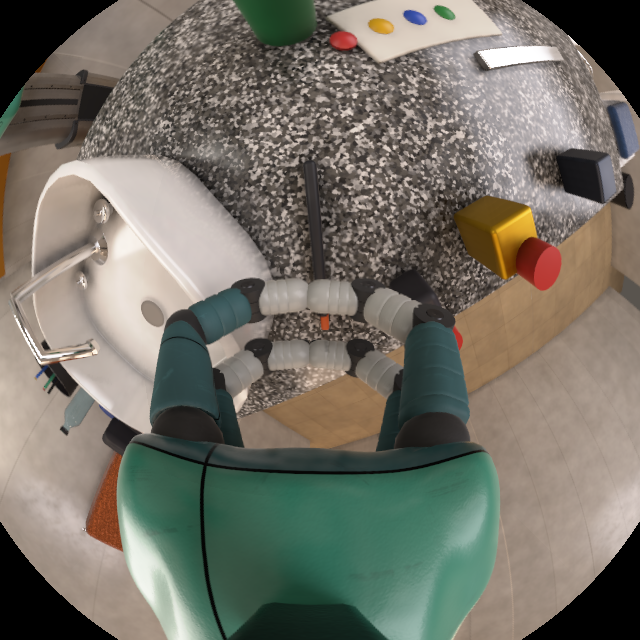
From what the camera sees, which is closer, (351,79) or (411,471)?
(411,471)

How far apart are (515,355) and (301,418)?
2.02 m

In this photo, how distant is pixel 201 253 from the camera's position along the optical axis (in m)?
0.15

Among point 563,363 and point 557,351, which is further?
point 557,351

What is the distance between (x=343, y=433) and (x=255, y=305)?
230.8cm

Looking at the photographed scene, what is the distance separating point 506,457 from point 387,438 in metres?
1.98

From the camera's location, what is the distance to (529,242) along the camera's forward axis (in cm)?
13.6

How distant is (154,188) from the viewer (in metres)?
0.13

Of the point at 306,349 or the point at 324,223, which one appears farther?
the point at 324,223

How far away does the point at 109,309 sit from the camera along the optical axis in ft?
0.96

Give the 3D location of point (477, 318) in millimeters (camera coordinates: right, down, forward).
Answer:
(1054, -10, 1274)

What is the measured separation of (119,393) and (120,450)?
0.45 metres

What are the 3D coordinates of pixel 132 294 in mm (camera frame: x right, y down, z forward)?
(-299, -41, 275)

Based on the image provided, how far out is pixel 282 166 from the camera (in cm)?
19.4

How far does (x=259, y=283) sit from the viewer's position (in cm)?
10.0

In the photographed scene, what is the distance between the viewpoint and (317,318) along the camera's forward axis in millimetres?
296

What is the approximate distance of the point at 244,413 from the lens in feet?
1.44

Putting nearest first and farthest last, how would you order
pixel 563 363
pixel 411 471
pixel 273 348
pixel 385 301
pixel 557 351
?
pixel 411 471 → pixel 385 301 → pixel 273 348 → pixel 563 363 → pixel 557 351

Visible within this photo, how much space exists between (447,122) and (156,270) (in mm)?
402

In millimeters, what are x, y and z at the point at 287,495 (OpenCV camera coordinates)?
(-4, 24, 25)

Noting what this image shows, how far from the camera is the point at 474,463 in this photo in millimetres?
27

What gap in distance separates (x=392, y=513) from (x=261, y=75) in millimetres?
308

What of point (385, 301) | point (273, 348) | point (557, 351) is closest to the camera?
point (385, 301)
